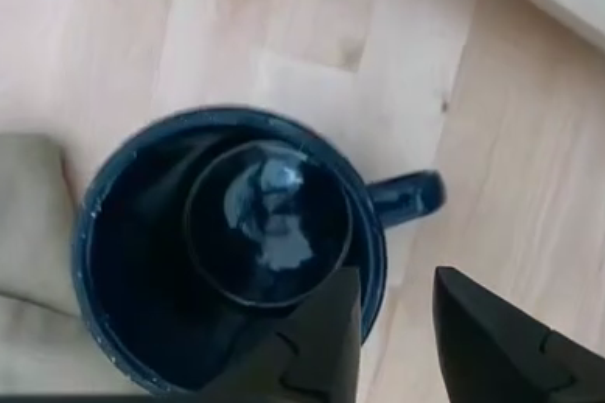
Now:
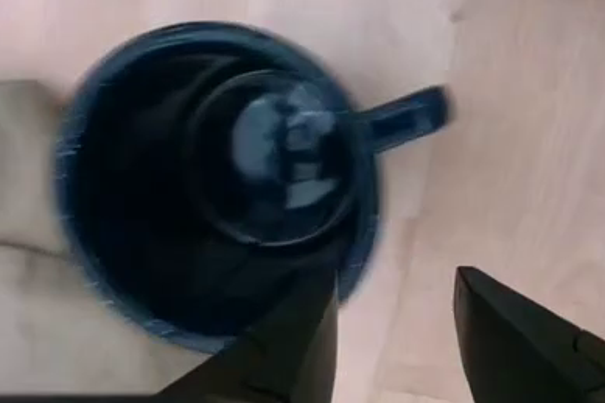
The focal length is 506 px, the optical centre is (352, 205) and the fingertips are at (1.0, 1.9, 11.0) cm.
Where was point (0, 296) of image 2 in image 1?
out of view
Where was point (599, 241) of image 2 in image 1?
[564, 316]
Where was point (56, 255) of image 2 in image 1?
[44, 305]
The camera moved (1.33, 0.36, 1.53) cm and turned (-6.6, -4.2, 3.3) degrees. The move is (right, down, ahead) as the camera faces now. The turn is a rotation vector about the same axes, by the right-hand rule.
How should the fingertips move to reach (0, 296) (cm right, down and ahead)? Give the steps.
Same point in image 1: out of view, so can't triangulate
Estimated depth: about 22.1 cm
Right of the camera: about -15.6 cm
Down from the camera: about 4.0 cm
Offset = (right, down, depth) - fingertips = (-15.6, 4.0, 22.1) - (1.0, 1.9, 11.0) = (-16.6, 2.1, 11.1) cm
Would the fingertips close on that exact spot? no
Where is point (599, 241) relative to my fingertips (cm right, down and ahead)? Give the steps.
Same point in image 1: (564, 316)
Lens distortion: small, but the parallax is too slight for a reliable depth
Estimated depth: about 23.5 cm
Right of the camera = (x - centre x) * depth / focal length = (599 - 352) * 23.5 / 506 = 11.5 cm
Down from the camera = (y - centre y) * depth / focal length = (241 - 205) * 23.5 / 506 = 1.7 cm
Offset = (right, down, depth) - fingertips = (11.5, 1.7, 23.5) - (1.0, 1.9, 11.0) = (10.5, -0.2, 12.5) cm
Would the fingertips close on that exact spot? no
